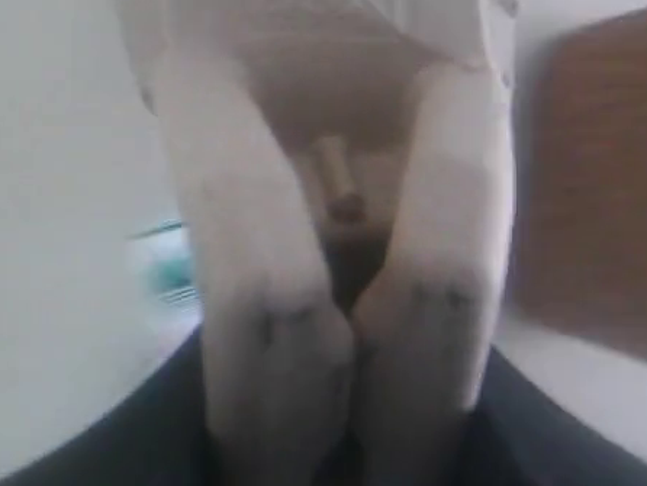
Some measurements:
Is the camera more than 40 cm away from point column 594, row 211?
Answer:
No.
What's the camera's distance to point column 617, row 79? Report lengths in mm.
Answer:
293 mm.
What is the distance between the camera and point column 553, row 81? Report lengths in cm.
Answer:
33.0 cm.
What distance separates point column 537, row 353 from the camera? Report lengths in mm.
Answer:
431 mm.
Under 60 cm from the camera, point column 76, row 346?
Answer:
Yes.
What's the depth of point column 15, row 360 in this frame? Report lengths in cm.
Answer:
29.6 cm.
